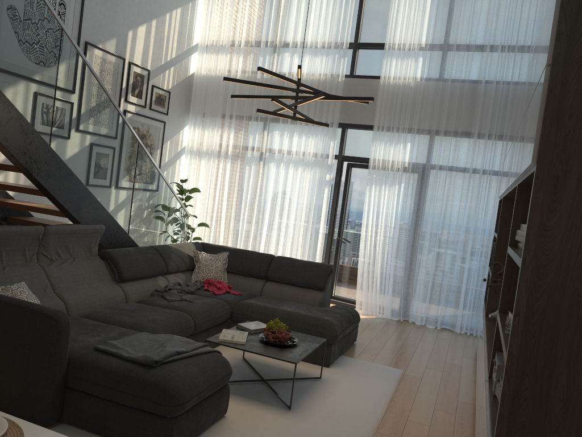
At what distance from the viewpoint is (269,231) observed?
23.3 feet

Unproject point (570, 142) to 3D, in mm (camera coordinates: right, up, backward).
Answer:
(1069, 290, -1925)

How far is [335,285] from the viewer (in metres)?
7.24

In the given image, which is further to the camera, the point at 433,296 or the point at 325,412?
the point at 433,296

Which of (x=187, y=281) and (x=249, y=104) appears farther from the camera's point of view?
(x=249, y=104)

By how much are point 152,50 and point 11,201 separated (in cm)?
291

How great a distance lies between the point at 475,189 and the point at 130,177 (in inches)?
157

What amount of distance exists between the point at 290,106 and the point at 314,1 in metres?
3.98

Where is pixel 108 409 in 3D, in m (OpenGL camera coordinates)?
(-0.98, -1.03, -2.71)

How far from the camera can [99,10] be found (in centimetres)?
569

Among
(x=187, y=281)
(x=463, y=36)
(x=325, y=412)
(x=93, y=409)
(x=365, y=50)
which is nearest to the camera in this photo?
(x=93, y=409)

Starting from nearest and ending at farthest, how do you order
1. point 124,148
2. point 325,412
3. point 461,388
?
1. point 325,412
2. point 461,388
3. point 124,148

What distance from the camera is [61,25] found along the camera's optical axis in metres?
3.82

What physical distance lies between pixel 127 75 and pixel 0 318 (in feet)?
13.7

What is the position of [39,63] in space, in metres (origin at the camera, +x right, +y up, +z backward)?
(-1.84, 1.13, -3.69)

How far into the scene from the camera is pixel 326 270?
5171mm

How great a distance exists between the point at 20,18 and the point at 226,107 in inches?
159

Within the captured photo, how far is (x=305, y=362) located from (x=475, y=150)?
3.46 meters

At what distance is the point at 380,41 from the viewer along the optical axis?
6.82m

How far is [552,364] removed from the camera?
6.40 feet

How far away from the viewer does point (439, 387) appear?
4239 mm

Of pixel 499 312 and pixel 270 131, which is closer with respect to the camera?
pixel 499 312

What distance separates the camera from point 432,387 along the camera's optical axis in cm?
421
